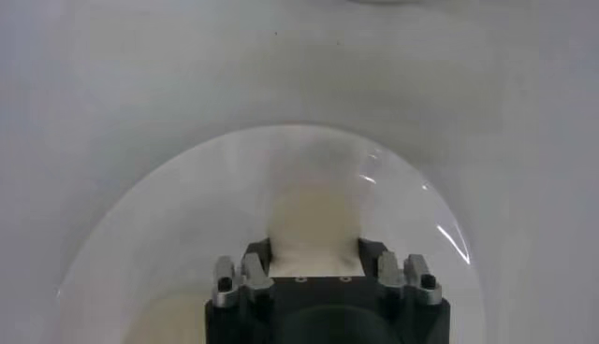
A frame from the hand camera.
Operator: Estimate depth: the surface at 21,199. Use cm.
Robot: 19.9 centimetres
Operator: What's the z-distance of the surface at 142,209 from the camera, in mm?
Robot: 203 millimetres
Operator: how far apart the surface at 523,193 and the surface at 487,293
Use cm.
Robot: 10.2 centimetres
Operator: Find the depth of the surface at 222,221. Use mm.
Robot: 217 millimetres
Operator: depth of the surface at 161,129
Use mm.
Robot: 220 millimetres
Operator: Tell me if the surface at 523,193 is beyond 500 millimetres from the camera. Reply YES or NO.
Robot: NO
